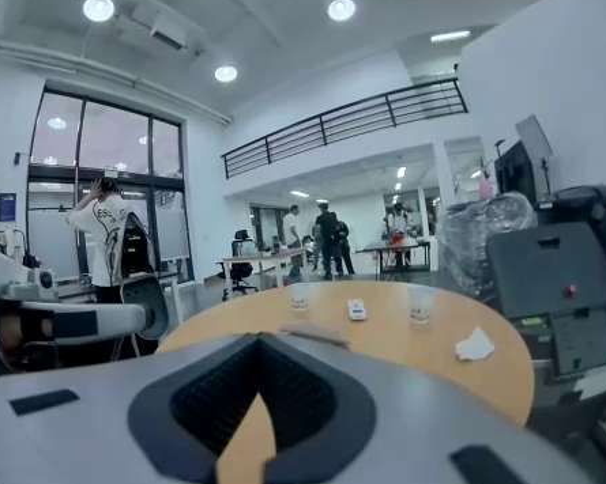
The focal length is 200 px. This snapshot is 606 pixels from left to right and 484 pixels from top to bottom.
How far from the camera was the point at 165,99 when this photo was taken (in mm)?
3454

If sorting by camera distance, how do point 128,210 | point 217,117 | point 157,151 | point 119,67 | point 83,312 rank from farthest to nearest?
point 217,117 > point 157,151 > point 119,67 > point 128,210 > point 83,312

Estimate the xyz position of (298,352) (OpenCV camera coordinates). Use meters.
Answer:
(0.000, 0.049, 0.086)

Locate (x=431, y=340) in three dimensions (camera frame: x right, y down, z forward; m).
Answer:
(0.314, 0.233, 0.448)

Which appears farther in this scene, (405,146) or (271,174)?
(271,174)

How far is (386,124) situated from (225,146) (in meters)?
4.210

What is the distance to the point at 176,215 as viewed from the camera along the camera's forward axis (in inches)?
170.79

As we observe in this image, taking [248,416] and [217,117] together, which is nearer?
[248,416]

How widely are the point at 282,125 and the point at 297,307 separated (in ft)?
15.881

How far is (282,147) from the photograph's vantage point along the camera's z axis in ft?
14.990

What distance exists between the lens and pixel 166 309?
125.7cm

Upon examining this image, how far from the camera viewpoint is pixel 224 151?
526.8 cm

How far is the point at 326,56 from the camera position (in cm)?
358.7

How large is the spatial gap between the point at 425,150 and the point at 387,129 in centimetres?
81.0

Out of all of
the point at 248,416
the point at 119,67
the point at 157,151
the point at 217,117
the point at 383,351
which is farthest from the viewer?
the point at 217,117

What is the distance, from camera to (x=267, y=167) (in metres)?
4.829

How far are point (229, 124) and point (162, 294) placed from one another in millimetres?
5558

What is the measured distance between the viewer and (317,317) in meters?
0.663

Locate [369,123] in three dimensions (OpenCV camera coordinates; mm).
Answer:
(1398, -2313, 3723)

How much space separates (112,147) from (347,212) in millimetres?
5946

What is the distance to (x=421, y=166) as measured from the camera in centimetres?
423.4

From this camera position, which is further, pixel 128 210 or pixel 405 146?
pixel 405 146

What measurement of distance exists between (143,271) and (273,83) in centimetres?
516.4
